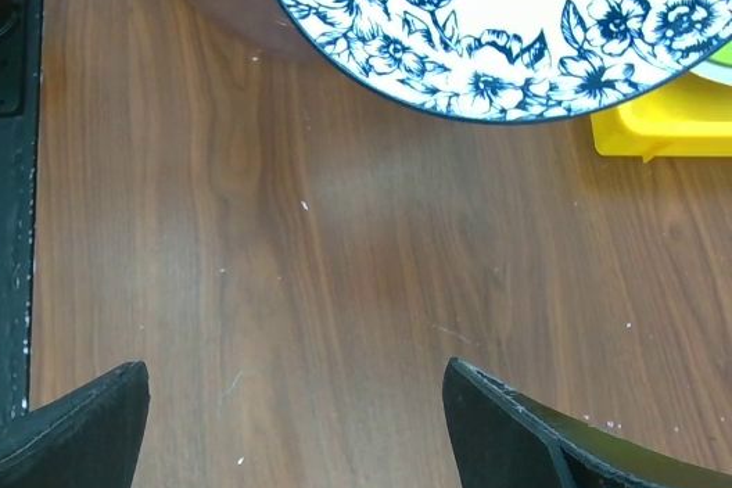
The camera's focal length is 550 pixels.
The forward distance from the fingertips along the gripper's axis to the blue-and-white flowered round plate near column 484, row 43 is 13 centimetres.
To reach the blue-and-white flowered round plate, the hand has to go right.
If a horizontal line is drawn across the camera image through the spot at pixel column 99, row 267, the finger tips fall below it.
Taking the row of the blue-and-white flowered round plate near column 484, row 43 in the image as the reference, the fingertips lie below it.
